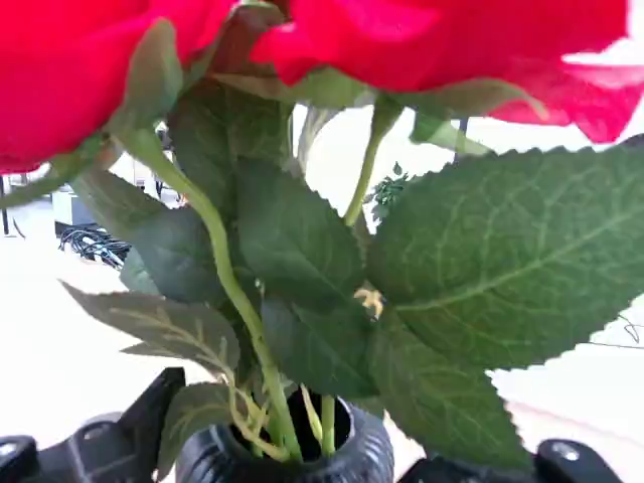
gripper-frame up/down to the stems at pixel (260, 342):
Up by 0.8 in.
L/R offset to the stems at pixel (260, 342):
Left by 0.5 in.
camera range to the stems at pixel (260, 342):
5.2 in.
